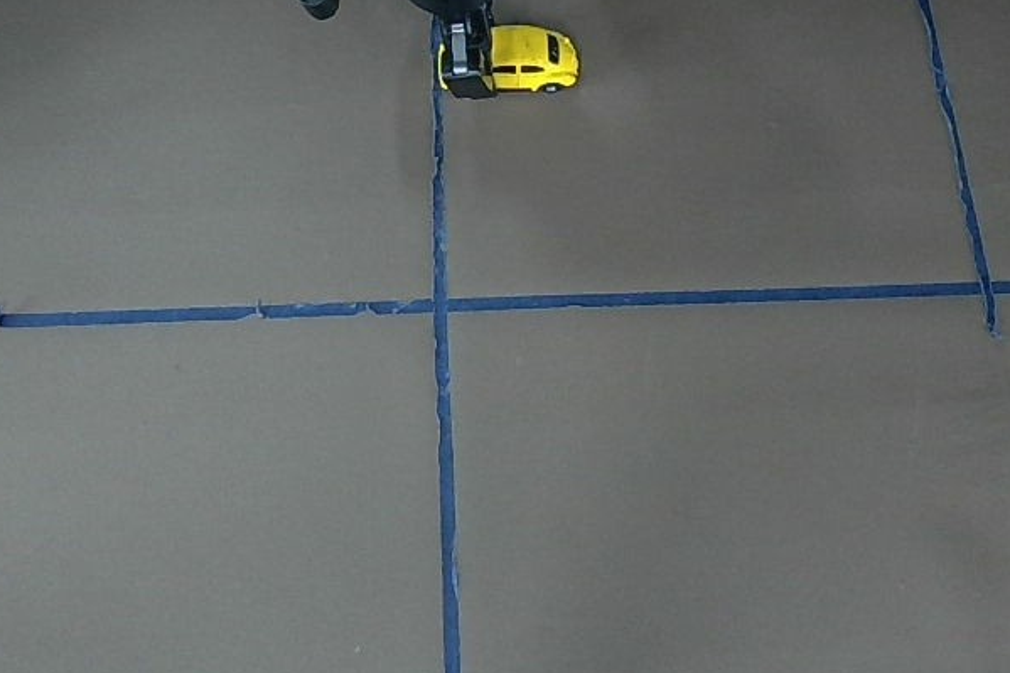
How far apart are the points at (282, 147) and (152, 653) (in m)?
0.36
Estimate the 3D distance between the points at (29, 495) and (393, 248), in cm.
29.2
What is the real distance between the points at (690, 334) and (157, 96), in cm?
43.8
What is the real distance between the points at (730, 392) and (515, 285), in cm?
16.9
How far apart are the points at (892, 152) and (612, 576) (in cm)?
38.5
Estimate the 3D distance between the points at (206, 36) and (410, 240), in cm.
23.6
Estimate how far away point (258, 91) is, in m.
0.89
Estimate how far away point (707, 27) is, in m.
0.94
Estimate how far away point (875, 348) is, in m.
0.84
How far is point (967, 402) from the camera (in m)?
0.82
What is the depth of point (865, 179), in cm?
88.9
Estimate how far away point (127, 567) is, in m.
0.76
